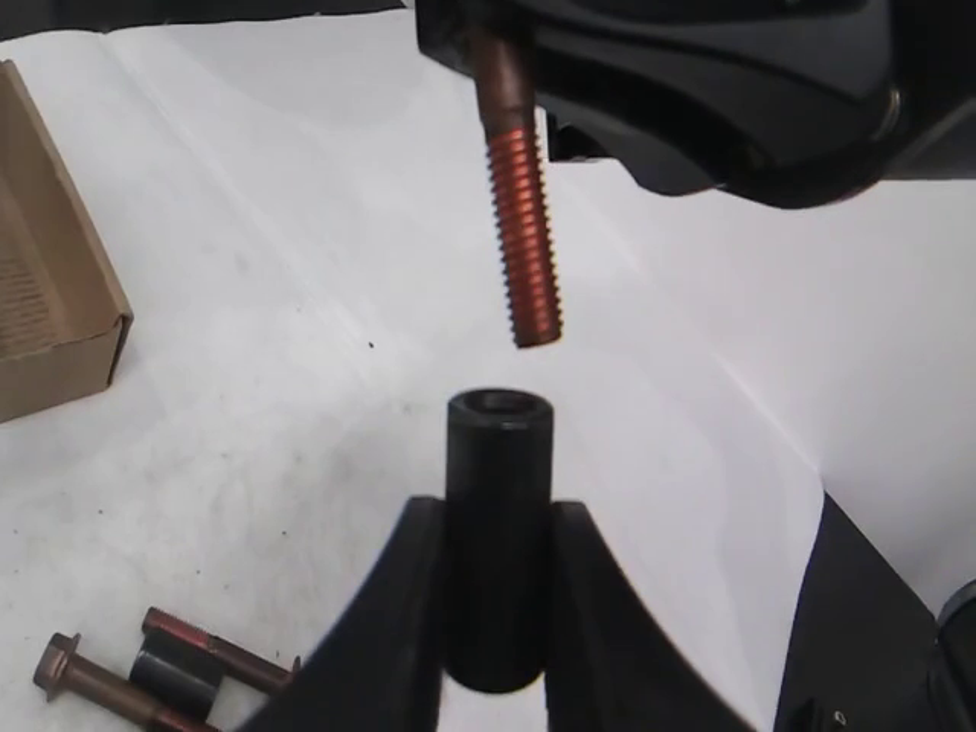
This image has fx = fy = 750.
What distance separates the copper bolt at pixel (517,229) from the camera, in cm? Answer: 10.4 cm.
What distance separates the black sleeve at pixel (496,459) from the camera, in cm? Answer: 9.8 cm.
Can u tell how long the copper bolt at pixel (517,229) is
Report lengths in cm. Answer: Around 4.1 cm, longest side.
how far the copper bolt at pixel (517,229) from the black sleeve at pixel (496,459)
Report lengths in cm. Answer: Around 3.2 cm.
